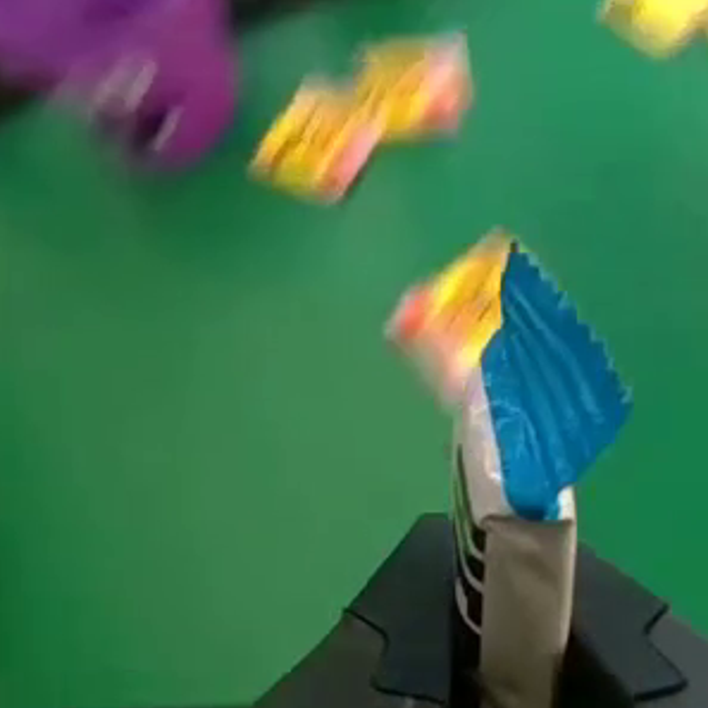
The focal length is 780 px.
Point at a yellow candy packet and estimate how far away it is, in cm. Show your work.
Location: (413, 91)
Edges: (353, 93), (470, 83)
Size in pixels = √((470 − 353)² + (93 − 83)²) = 117 px
Real size ≈ 9.0 cm
Depth = focal length × real size / size in pixels = 780 × 9.0 / 117 = 60.0 cm
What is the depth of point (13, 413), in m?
0.53
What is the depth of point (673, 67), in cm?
55.9
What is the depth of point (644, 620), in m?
0.07
